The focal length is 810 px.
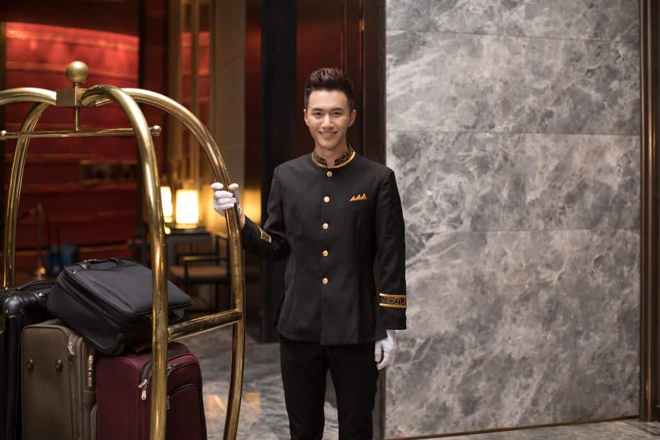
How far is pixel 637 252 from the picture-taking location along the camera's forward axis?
420 centimetres

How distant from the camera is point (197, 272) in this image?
22.9ft

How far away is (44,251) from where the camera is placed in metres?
8.15

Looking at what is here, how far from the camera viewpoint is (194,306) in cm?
775

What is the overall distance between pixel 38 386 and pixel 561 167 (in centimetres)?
275

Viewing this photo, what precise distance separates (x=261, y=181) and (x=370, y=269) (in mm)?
3685

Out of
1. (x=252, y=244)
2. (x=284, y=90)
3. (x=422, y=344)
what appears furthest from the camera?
(x=284, y=90)

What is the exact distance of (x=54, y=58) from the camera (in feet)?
26.6

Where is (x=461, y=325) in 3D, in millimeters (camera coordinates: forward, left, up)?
(3924, -638, -508)

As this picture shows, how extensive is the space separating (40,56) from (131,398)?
6.64m

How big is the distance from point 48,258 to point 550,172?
546 centimetres

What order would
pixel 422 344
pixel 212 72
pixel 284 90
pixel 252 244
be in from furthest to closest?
pixel 212 72, pixel 284 90, pixel 422 344, pixel 252 244

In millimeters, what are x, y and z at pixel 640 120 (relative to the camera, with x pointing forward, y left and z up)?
(4188, -1605, 516)

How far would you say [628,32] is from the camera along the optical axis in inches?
164

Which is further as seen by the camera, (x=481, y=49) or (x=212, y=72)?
(x=212, y=72)

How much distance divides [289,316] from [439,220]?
4.99 ft

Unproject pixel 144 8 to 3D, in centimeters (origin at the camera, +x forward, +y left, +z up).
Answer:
(896, 205, 234)

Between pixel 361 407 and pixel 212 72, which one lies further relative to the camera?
pixel 212 72

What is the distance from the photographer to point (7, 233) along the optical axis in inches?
104

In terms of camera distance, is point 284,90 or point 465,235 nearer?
point 465,235

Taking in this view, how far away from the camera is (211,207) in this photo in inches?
313

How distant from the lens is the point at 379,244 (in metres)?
2.52

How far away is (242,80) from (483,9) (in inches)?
133
